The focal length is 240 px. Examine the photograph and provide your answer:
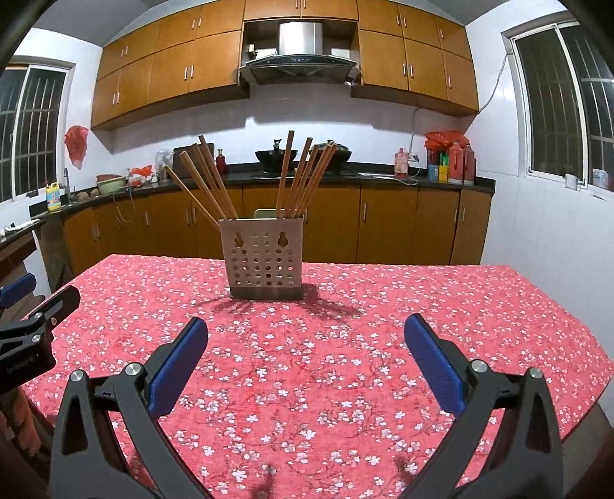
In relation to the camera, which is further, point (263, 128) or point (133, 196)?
point (263, 128)

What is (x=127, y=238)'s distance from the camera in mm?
1508

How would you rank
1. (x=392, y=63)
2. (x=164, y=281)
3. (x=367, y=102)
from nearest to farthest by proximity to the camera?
1. (x=164, y=281)
2. (x=392, y=63)
3. (x=367, y=102)

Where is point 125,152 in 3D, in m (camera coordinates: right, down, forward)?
(-1.899, -1.009, 1.786)

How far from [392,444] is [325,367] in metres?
0.124

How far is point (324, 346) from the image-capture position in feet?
0.951

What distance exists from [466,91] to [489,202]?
3.266ft

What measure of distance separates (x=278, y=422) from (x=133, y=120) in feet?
8.569

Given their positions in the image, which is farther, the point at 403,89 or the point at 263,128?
the point at 263,128

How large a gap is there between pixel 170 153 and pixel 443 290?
2.227 meters

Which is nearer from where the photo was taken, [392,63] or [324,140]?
[392,63]

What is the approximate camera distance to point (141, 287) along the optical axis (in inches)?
15.85

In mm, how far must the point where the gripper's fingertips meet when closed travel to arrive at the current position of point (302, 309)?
250

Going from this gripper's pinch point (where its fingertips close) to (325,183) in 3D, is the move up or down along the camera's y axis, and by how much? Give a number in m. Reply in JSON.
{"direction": "up", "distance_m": 0.445}

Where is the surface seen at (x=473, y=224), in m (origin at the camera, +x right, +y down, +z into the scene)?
(1.325, -0.195, 1.533)

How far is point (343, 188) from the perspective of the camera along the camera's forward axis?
4.743ft

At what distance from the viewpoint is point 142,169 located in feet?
5.869

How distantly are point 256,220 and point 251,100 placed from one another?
74.58 inches

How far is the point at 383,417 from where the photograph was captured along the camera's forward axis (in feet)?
0.602

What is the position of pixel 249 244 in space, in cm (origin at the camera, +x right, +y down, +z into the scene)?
(-8.8, -0.8, 35.9)

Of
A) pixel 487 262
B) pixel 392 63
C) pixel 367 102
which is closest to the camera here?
pixel 392 63

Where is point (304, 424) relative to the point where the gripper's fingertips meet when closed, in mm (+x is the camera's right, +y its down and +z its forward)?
(-3, 131, 52)

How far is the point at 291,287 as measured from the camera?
1.287 feet

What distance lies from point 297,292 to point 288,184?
3.717 feet

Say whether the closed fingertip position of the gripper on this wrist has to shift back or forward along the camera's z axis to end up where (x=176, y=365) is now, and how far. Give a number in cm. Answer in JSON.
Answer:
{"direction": "back", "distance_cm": 5.5}

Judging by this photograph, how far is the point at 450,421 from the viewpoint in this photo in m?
0.160

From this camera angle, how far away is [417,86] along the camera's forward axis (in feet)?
4.464
